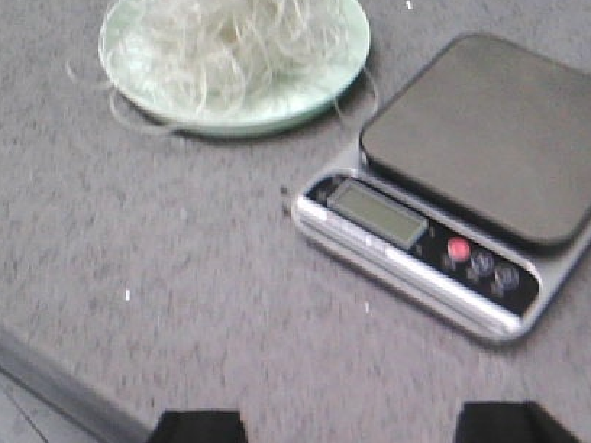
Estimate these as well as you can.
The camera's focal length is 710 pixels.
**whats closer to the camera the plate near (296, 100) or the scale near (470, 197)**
scale

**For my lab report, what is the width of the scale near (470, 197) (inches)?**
6

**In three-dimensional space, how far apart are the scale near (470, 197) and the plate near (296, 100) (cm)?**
14

